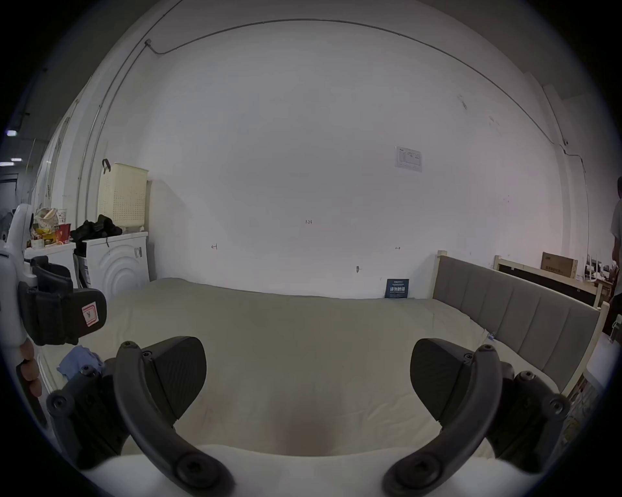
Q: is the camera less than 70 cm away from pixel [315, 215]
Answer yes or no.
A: no
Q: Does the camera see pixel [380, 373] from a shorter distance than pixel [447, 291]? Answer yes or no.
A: yes
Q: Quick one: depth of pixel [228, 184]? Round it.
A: 112 cm
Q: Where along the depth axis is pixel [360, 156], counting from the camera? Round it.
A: 109 cm
